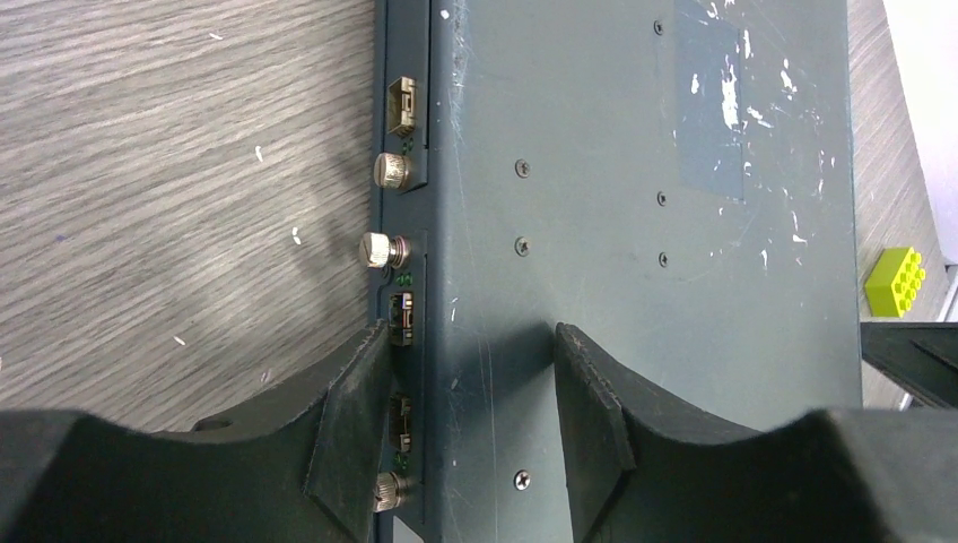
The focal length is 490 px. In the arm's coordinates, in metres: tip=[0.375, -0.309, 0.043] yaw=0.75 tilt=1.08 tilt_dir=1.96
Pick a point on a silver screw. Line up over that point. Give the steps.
Silver screw: pixel (523, 477)
Going straight down, the gripper lands at: (470, 333)
Error right in the picture ≈ 0.012 m
Error up in the picture ≈ -0.041 m
Picture right, in the arm's axes = (cos(yaw), sin(yaw)) = (cos(0.75), sin(0.75)) = (0.732, 0.682)
Picture up, in the arm's axes = (-sin(yaw), cos(yaw)) = (-0.682, 0.732)
Move = error right × picture right + error up × picture up = 0.012 × (0.732, 0.682) + (-0.041) × (-0.682, 0.732) = (0.037, -0.022) m
Target = tip + move = (0.375, -0.309) + (0.037, -0.022) = (0.412, -0.331) m
Distance to move = √(0.037² + (-0.022)²) = 0.043 m
Lined up before the move (within 0.02 m)? 0.043 ≥ 0.02, so no
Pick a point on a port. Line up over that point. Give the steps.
Port: pixel (400, 96)
Going straight down, the gripper lands at: (470, 333)
Error right in the picture ≈ -0.024 m
Error up in the picture ≈ 0.069 m
Picture right, in the arm's axes = (cos(yaw), sin(yaw)) = (cos(0.75), sin(0.75)) = (0.732, 0.682)
Picture up, in the arm's axes = (-sin(yaw), cos(yaw)) = (-0.682, 0.732)
Move = error right × picture right + error up × picture up = -0.024 × (0.732, 0.682) + 0.069 × (-0.682, 0.732) = (-0.065, 0.034) m
Target = tip + move = (0.375, -0.309) + (-0.065, 0.034) = (0.310, -0.275) m
Distance to move = √((-0.065)² + 0.034²) = 0.073 m
Lined up before the move (within 0.02 m)? 0.073 ≥ 0.02, so no
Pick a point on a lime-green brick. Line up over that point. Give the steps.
Lime-green brick: pixel (893, 285)
Going straight down, the gripper lands at: (470, 333)
Error right in the picture ≈ 0.432 m
Error up in the picture ≈ 0.034 m
Picture right, in the arm's axes = (cos(yaw), sin(yaw)) = (cos(0.75), sin(0.75)) = (0.732, 0.682)
Picture up, in the arm's axes = (-sin(yaw), cos(yaw)) = (-0.682, 0.732)
Move = error right × picture right + error up × picture up = 0.432 × (0.732, 0.682) + 0.034 × (-0.682, 0.732) = (0.293, 0.320) m
Target = tip + move = (0.375, -0.309) + (0.293, 0.320) = (0.668, 0.011) m
Distance to move = √(0.293² + 0.320²) = 0.434 m
Lined up before the move (within 0.02 m)? 0.434 ≥ 0.02, so no
